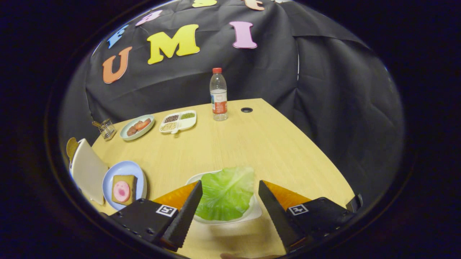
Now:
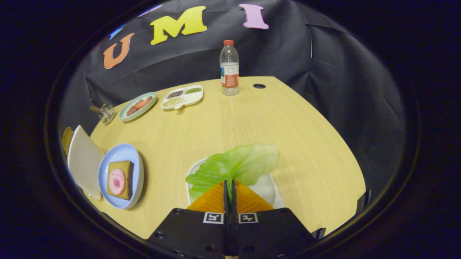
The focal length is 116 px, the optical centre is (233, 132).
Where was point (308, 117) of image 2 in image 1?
[290, 136]
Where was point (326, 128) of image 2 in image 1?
[308, 145]
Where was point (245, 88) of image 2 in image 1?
[233, 112]
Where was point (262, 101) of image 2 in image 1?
[248, 125]
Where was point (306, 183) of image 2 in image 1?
hidden
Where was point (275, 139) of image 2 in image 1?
[257, 159]
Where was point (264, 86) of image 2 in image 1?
[251, 110]
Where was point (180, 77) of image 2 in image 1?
[176, 100]
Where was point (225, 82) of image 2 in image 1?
[215, 108]
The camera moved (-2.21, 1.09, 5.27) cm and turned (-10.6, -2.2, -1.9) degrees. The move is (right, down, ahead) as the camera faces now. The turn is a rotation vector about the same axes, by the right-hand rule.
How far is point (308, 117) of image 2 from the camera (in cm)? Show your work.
In image 1: (290, 136)
Lens distortion: too large to triangulate
Estimated depth ≈ 31.2 cm
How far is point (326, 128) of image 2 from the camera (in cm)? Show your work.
In image 1: (308, 145)
Lens distortion: too large to triangulate
Estimated depth ≈ 27.5 cm
